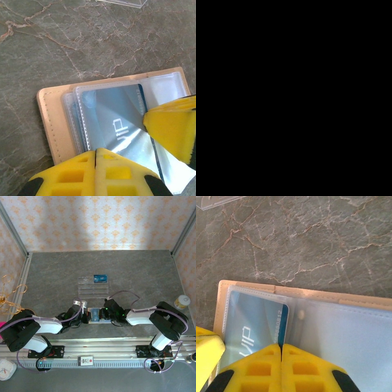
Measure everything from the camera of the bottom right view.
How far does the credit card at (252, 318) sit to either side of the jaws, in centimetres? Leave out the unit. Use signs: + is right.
-2.1
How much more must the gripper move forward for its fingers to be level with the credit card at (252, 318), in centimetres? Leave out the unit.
2.4
